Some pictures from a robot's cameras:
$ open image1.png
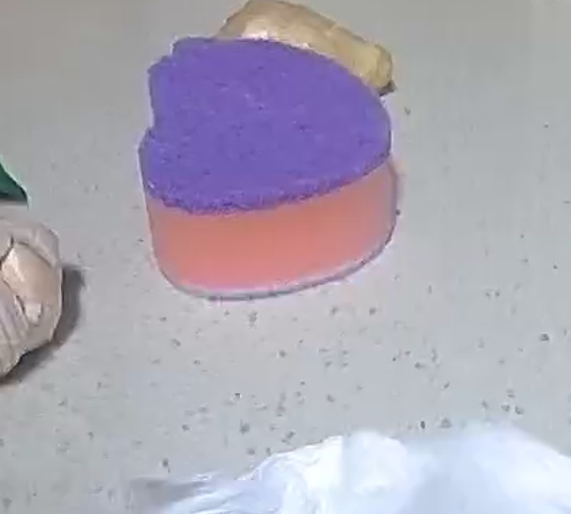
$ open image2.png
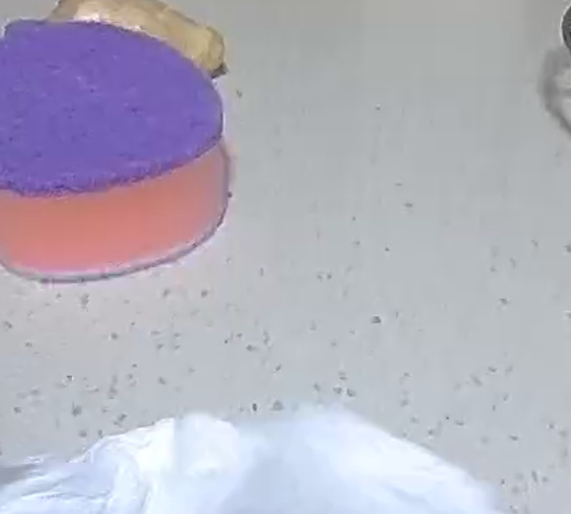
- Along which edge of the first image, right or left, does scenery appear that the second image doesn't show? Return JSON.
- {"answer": "left"}
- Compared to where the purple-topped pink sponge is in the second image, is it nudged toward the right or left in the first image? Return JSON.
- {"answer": "right"}
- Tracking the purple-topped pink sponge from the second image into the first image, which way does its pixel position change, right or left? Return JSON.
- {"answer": "right"}
